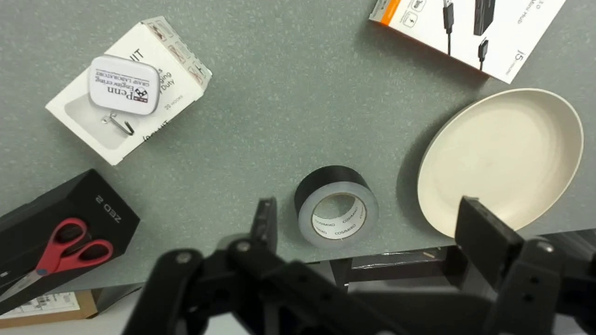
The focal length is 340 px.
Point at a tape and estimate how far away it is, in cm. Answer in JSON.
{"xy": [336, 204], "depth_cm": 54.3}
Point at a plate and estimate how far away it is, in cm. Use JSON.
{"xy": [501, 158], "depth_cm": 53.7}
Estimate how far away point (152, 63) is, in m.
0.33
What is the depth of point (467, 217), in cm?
15.0
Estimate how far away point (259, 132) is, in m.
0.47
